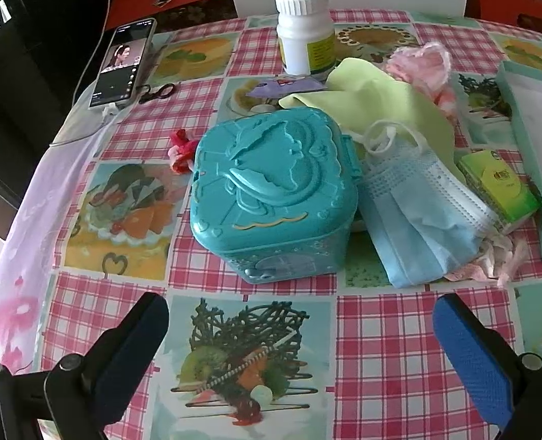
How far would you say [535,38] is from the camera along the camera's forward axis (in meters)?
0.30

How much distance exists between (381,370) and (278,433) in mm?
72

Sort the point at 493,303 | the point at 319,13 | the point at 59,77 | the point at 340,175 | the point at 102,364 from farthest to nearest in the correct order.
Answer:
the point at 59,77 → the point at 319,13 → the point at 493,303 → the point at 340,175 → the point at 102,364

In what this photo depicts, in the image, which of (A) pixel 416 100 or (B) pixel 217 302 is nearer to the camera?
(A) pixel 416 100

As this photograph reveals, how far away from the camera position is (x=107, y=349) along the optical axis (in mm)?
73

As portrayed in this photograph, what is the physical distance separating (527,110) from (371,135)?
23.0 cm

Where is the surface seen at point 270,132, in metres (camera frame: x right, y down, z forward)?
(-0.001, -0.045, 0.156)

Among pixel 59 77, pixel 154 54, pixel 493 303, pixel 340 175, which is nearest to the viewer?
pixel 340 175

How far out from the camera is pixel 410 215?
0.519 ft

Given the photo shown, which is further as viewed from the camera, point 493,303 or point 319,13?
point 319,13

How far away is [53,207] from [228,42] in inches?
12.09

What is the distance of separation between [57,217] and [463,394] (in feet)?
1.23

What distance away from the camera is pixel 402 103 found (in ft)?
0.59

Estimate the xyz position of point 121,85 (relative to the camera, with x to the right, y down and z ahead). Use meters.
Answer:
(-0.202, -0.173, 0.353)

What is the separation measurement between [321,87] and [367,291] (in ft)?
0.50

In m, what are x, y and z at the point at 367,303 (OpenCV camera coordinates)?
(0.060, 0.053, 0.187)

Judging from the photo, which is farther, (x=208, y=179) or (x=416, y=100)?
(x=416, y=100)

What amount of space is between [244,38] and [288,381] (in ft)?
1.32

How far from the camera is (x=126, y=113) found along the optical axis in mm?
339

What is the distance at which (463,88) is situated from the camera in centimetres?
26.5

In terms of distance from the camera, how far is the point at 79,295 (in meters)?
0.23

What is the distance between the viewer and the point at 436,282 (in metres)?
0.18

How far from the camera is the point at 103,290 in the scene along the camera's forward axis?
0.22 metres
